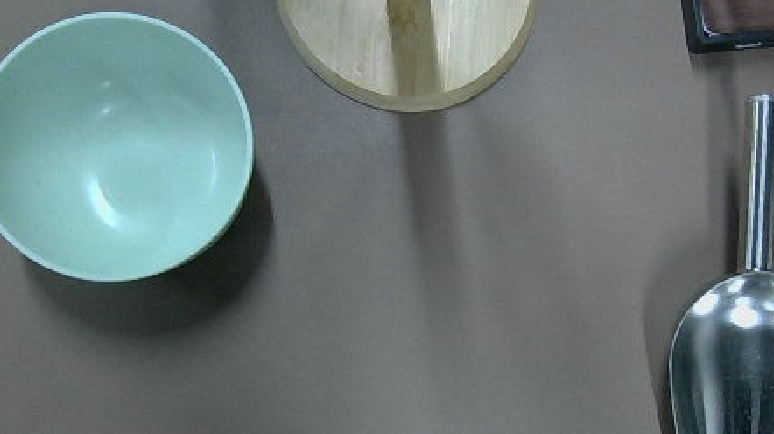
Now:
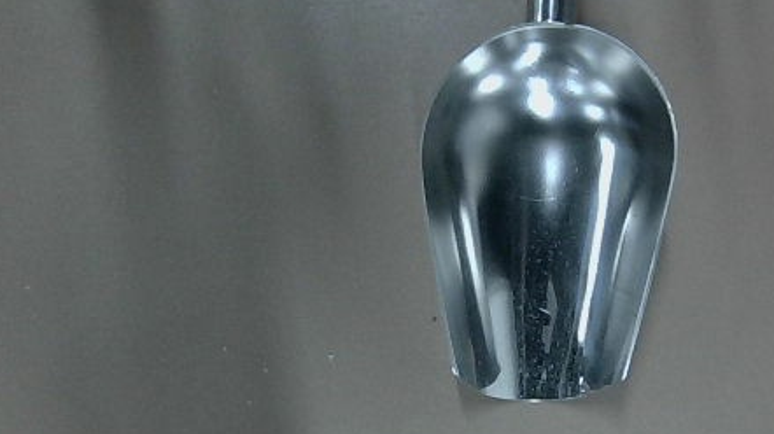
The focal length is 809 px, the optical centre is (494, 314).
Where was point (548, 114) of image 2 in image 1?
[754, 326]
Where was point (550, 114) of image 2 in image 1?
[755, 326]
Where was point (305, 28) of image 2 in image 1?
[566, 256]
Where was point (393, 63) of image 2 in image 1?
[628, 281]
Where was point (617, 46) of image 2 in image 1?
out of view
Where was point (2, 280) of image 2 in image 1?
out of view
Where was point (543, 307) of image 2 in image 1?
out of view
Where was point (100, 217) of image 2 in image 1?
[423, 393]
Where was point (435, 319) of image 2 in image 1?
out of view
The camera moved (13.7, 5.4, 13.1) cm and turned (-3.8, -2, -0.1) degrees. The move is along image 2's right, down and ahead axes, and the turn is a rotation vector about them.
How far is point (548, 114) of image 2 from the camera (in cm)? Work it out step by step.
Same point in image 1: (754, 326)
Lens distortion: small
Without the rotation = (754, 326) rotated by (3.8, 2, 0.1) degrees = (786, 273)
Disparity in x = 786 - 548 = 238 px
Pixels from centre = 786 - 494 = 292 px
Depth = (focal length * move right - pixels from centre * move ahead) / disparity = (809 * 13.7 - 292 * 13.1) / 238 = (11083.3 - 3825.2) / 238 = 7258.1 / 238 = 30.5 cm
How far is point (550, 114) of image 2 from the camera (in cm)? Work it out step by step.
Same point in image 1: (755, 326)
Lens distortion: small
Without the rotation = (755, 326) rotated by (3.8, 2, 0.1) degrees = (787, 273)
Disparity in x = 787 - 550 = 237 px
Pixels from centre = 787 - 494 = 293 px
Depth = (focal length * move right - pixels from centre * move ahead) / disparity = (809 * 13.7 - 293 * 13.1) / 237 = (11083.3 - 3838.3) / 237 = 7245 / 237 = 30.6 cm
